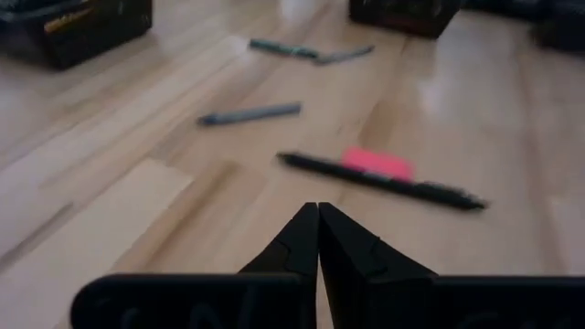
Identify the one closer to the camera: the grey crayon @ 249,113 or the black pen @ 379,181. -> The black pen
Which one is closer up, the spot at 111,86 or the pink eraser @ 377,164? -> The pink eraser @ 377,164
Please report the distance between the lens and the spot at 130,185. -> 192 millimetres
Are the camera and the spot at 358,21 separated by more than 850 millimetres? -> No
